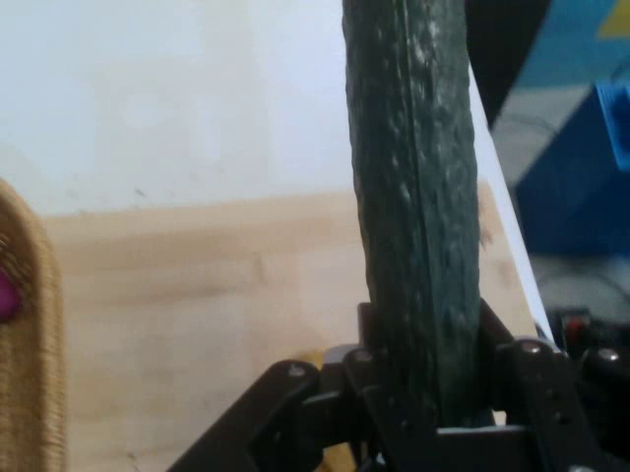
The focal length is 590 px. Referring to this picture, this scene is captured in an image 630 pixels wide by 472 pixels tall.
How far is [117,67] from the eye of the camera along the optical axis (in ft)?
1.612

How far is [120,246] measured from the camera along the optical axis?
1.343 feet

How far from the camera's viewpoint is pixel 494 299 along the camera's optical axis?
0.411m

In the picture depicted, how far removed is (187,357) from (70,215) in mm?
133

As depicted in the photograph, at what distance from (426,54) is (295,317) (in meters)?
0.270

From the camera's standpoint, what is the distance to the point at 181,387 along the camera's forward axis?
37.1cm

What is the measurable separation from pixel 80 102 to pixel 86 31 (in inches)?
2.97

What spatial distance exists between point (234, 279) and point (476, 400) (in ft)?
0.880

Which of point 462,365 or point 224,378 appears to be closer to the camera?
point 462,365

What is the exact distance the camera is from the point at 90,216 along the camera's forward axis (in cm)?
41.8

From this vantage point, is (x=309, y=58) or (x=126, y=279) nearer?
(x=126, y=279)

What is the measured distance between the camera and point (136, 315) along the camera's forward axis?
0.389m

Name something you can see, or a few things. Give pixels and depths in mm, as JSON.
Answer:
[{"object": "cucumber", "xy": [417, 197], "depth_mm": 146}]

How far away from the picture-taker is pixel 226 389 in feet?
1.219

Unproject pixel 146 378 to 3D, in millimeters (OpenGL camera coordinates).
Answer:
(-105, -89, -372)

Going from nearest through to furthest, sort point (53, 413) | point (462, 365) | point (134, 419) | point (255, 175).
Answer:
1. point (462, 365)
2. point (53, 413)
3. point (134, 419)
4. point (255, 175)

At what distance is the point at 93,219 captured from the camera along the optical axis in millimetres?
417

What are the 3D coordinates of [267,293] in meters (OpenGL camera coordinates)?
(-0.033, -0.039, -0.399)
